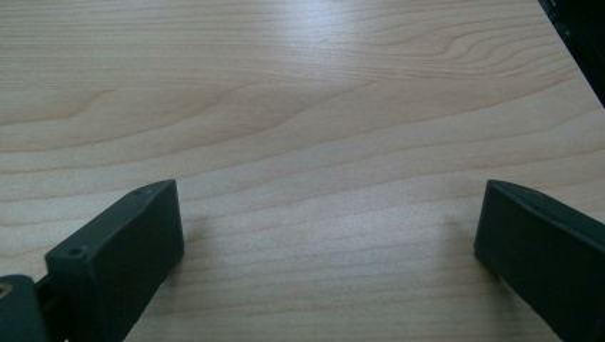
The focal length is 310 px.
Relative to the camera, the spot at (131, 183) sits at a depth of 10.7cm.
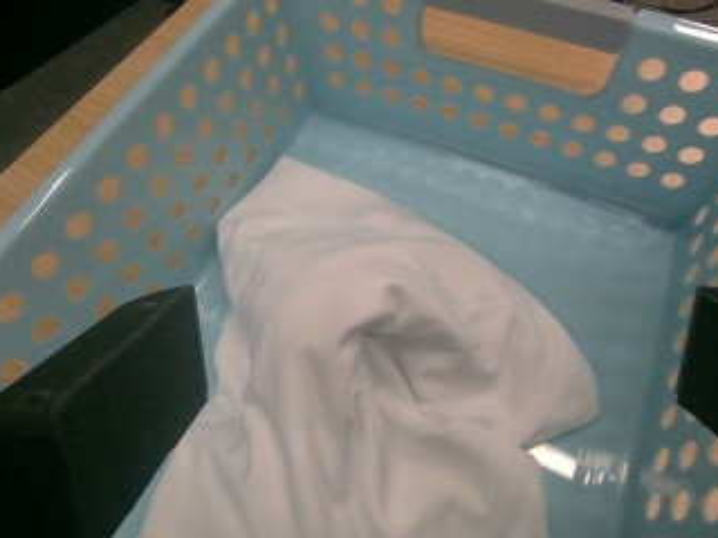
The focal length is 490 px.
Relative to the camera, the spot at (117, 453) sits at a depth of 6.6cm.
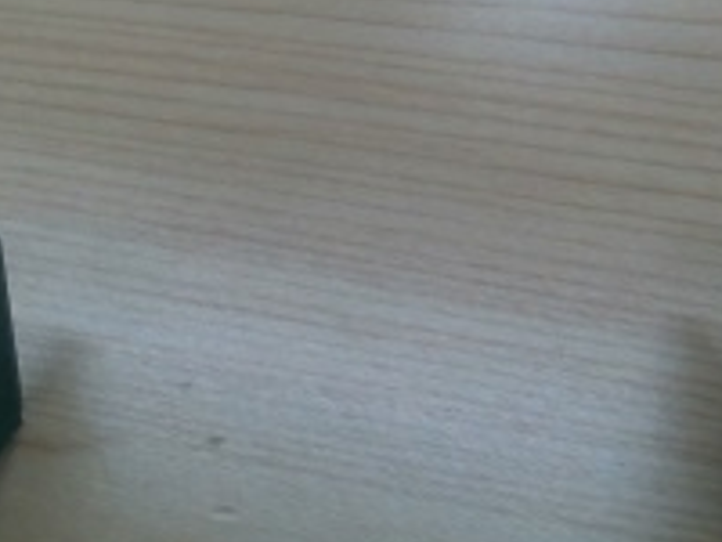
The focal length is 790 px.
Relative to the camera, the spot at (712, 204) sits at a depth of 11.2cm.
